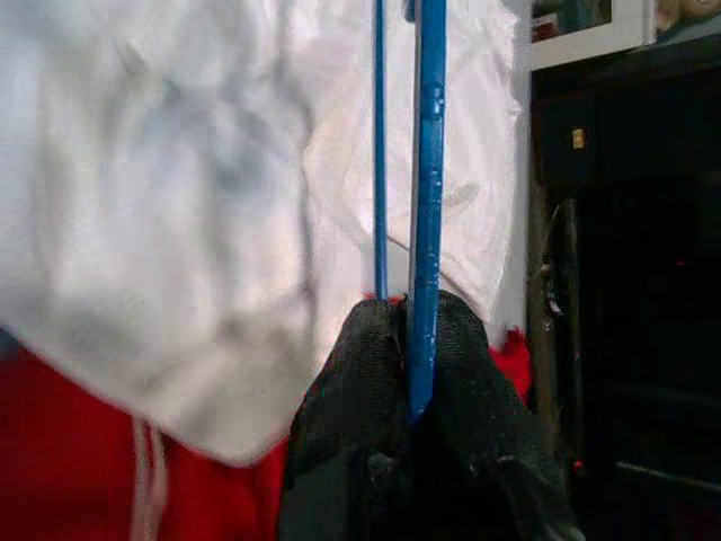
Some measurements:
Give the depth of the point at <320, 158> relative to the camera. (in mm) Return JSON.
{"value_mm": 213}
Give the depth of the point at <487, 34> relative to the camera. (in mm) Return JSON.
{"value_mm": 469}
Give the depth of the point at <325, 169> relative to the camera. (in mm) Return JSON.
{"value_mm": 217}
